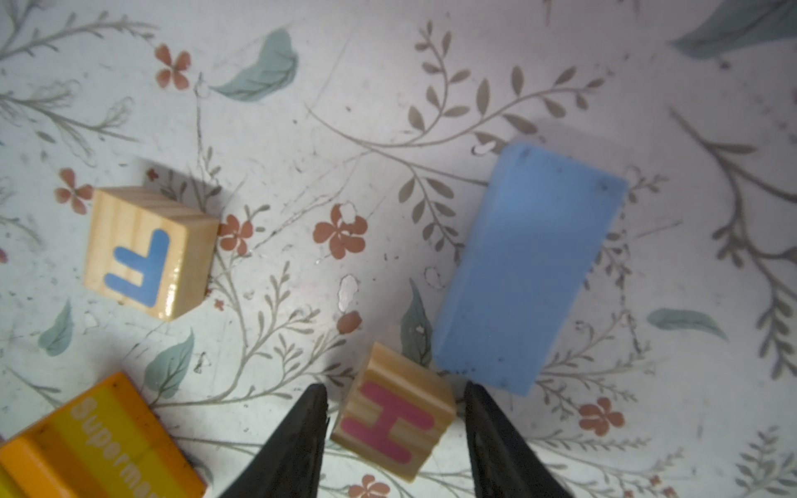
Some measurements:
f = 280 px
Where would you grab the blue block at (552,203), its left or right side, to pull it out toward the nearest side edge of the image? right
Which way in the image should the blue block at (552,203) be dragged so it ends up nearer the natural-wood cube at (150,237), left or right? left
A stop to keep the natural-wood cube at (150,237) from being dragged toward the gripper should go on which side of the natural-wood cube at (150,237), right or left, in the camera's view? right
